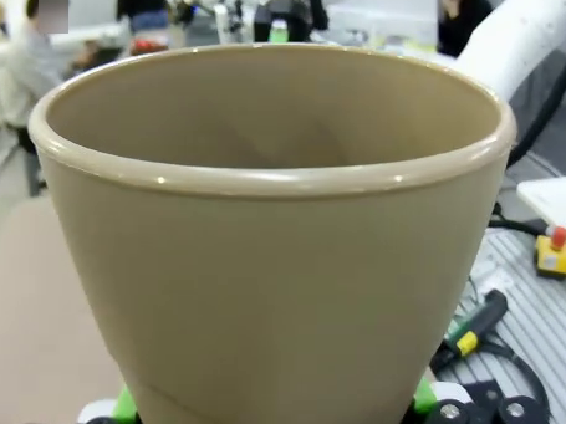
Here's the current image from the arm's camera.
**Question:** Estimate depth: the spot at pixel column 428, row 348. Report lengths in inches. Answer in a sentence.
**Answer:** Along the camera's viewing axis, the spot at pixel column 428, row 348 is 3.1 inches out.

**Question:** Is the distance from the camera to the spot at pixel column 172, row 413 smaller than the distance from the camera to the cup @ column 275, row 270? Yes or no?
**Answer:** No

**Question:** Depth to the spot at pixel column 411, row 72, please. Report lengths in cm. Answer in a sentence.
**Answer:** Relative to the camera, the spot at pixel column 411, row 72 sits at a depth of 10.3 centimeters.

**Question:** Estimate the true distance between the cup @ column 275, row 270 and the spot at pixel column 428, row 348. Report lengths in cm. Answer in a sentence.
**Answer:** Taking depth into account, the cup @ column 275, row 270 and the spot at pixel column 428, row 348 are 4.2 centimeters apart.

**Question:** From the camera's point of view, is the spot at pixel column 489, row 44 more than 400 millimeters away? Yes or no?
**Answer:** Yes

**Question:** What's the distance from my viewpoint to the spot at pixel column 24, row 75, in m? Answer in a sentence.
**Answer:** In camera coordinates, the spot at pixel column 24, row 75 has a depth of 1.851 meters.

